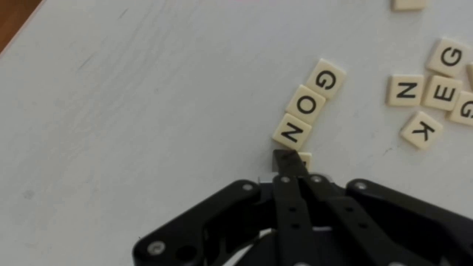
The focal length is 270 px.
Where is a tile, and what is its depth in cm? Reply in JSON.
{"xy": [327, 77], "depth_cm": 16.4}
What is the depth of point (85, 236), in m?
0.188
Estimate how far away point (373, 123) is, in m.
0.171
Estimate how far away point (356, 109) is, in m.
0.169
